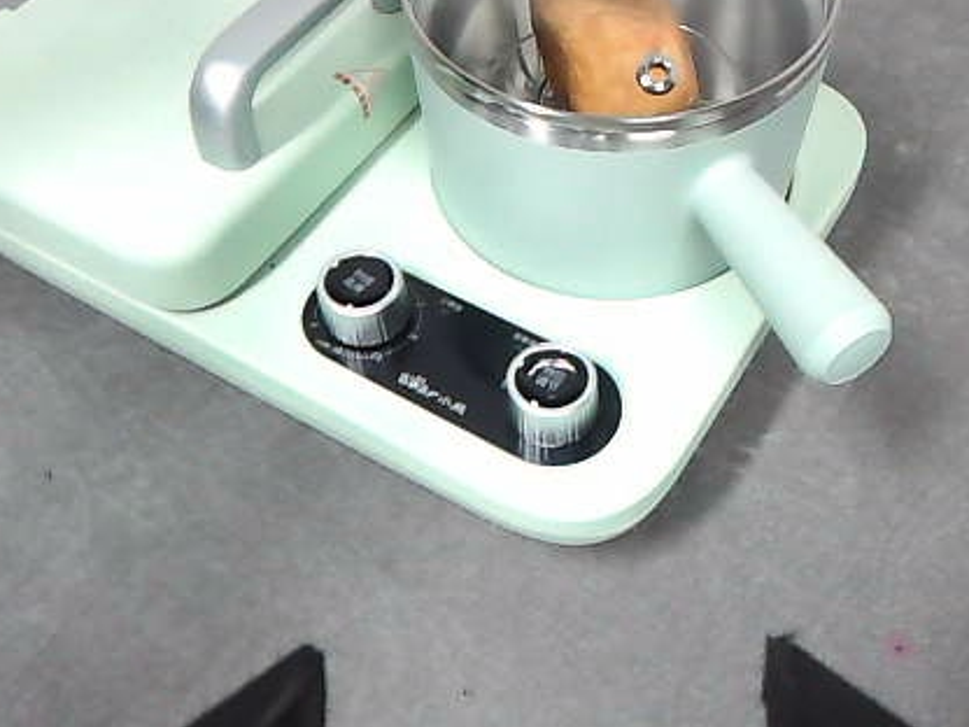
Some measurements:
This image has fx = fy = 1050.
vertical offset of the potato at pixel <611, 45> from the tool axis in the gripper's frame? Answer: Up: 6.3 cm.
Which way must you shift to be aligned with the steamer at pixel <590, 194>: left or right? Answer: Right.
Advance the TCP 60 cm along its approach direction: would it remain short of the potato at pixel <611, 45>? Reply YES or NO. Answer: NO.
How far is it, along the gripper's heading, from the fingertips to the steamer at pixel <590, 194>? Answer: 26.6 cm.
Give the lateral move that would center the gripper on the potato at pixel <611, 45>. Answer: Right: 2.5 cm.
